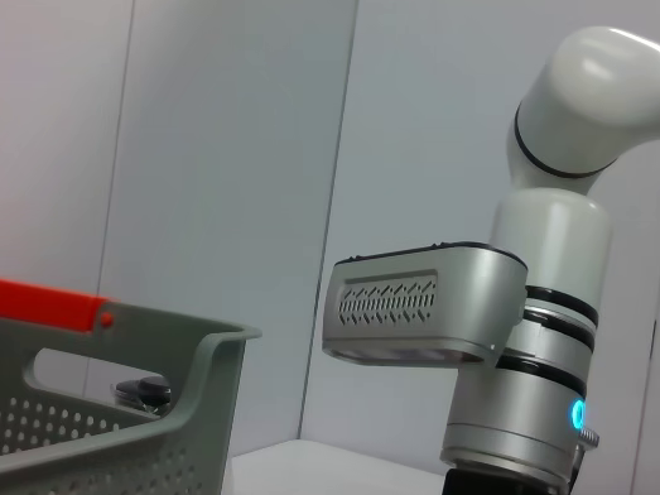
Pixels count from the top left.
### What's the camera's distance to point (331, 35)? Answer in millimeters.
about 938 millimeters

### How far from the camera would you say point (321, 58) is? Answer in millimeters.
about 925 millimeters

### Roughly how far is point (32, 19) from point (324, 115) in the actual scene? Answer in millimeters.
about 445 millimeters

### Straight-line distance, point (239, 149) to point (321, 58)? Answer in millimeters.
about 200 millimeters

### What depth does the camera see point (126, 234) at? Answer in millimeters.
about 657 millimeters

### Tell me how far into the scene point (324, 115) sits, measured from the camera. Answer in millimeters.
about 945 millimeters

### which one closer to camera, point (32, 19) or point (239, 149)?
point (32, 19)

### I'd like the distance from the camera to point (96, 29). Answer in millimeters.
about 606 millimeters

